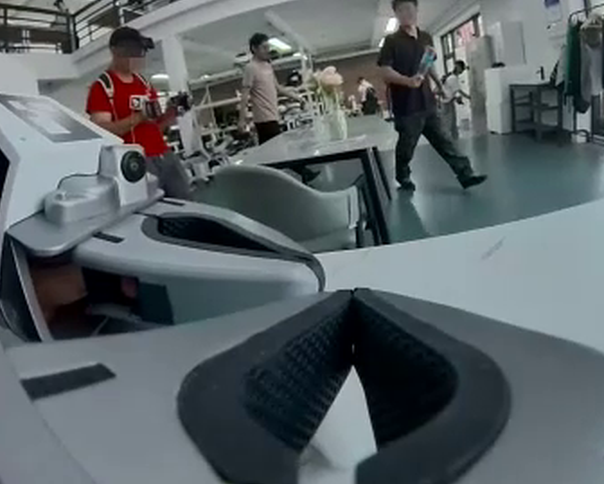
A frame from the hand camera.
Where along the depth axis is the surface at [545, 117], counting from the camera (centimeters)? It's about 234.8 centimeters away.
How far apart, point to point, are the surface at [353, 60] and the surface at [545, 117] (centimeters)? Roughly 377.8 centimeters.
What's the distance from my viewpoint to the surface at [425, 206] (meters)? That's 2.075 meters.
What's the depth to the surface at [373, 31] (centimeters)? I'd say 400.9 centimeters.
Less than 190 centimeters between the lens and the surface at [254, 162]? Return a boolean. true
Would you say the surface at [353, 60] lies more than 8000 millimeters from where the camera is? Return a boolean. false
